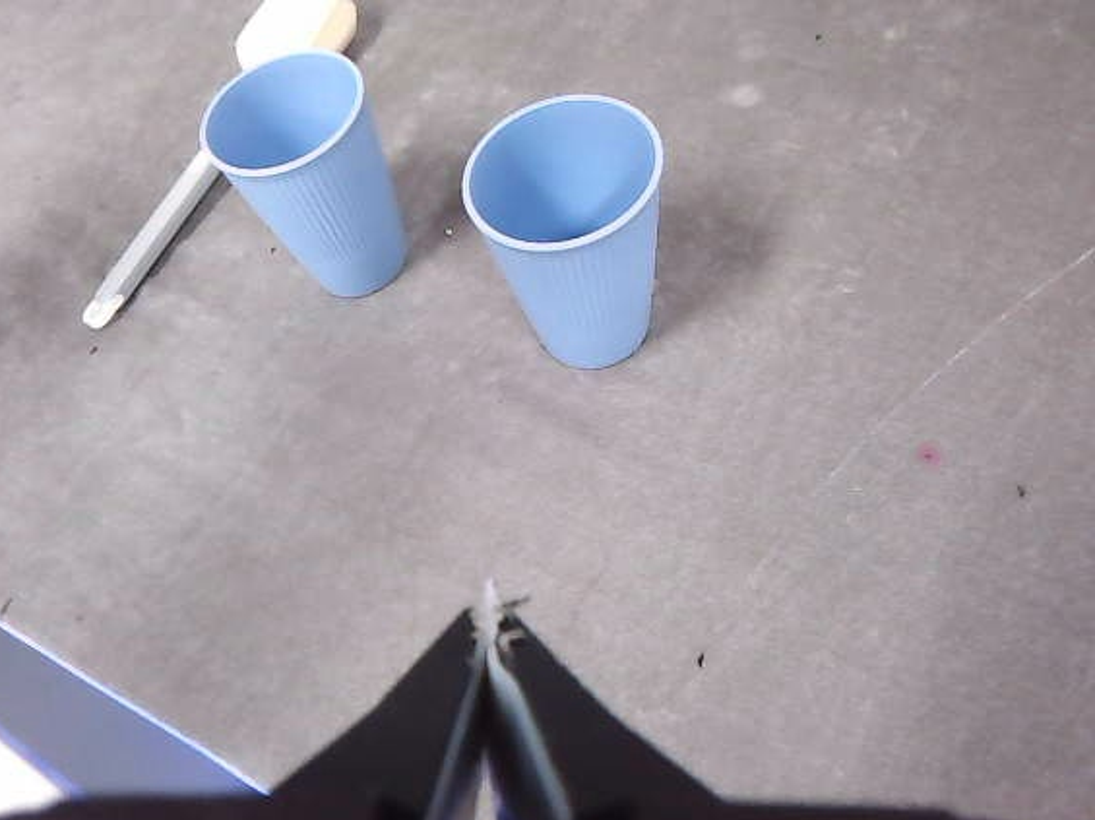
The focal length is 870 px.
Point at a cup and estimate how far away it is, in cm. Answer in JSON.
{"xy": [287, 130], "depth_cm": 45.2}
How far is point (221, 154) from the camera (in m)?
0.417
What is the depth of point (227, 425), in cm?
47.6
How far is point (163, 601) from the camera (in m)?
0.435
